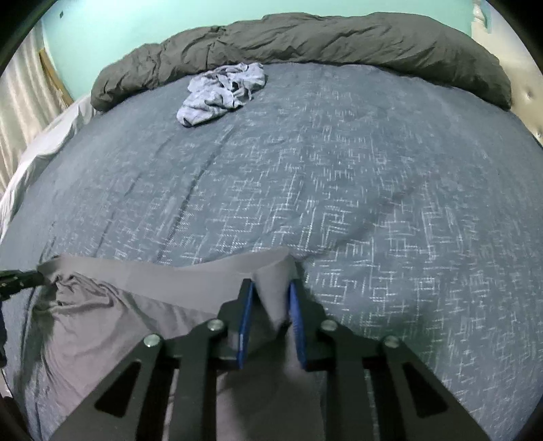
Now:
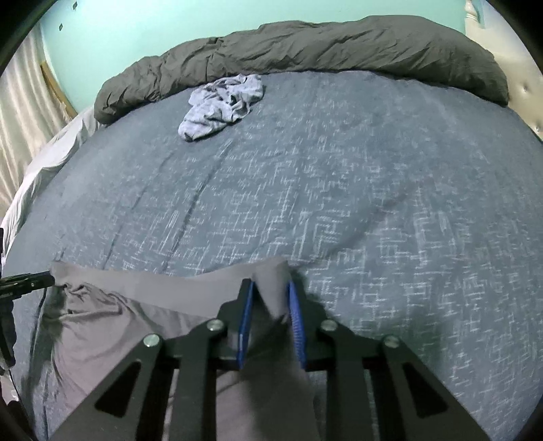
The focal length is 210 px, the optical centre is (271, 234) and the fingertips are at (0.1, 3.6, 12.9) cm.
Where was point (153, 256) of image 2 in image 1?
[148, 244]
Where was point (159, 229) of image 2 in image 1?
[154, 216]
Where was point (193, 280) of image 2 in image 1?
[191, 271]
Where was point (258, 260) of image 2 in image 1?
[262, 250]
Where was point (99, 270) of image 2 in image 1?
[89, 258]
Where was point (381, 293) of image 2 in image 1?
[391, 287]
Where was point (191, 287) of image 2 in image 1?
[188, 279]
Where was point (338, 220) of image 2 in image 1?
[346, 210]
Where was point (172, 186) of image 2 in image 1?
[168, 171]
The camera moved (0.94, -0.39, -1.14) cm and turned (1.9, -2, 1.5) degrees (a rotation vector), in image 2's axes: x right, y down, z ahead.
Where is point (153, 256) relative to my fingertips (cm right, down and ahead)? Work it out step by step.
Match in image 1: (148, 244)
Lens distortion: too large to triangulate
Estimated depth ≈ 19.3 cm
Right of the camera ≈ -12.2 cm
Down from the camera ≈ 2.4 cm
Offset = (right, down, depth) - fingertips = (-12.2, 2.4, 19.3) - (0.1, 3.6, 12.9) = (-12.3, -1.2, 6.4) cm
If I closed now, would that point be between the fingertips? no
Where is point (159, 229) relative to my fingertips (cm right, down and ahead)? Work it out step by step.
Match in image 1: (154, 216)
Lens distortion: too large to triangulate
Estimated depth ≈ 21.3 cm
Right of the camera ≈ -12.7 cm
Down from the camera ≈ -0.5 cm
Offset = (right, down, depth) - fingertips = (-12.7, -0.5, 21.3) - (0.1, 3.6, 12.9) = (-12.8, -4.1, 8.4) cm
If I closed now, would that point be between the fingertips? no
